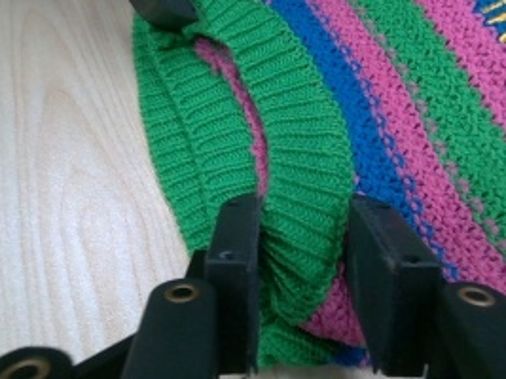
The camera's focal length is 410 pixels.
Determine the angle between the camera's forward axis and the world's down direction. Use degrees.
25°.
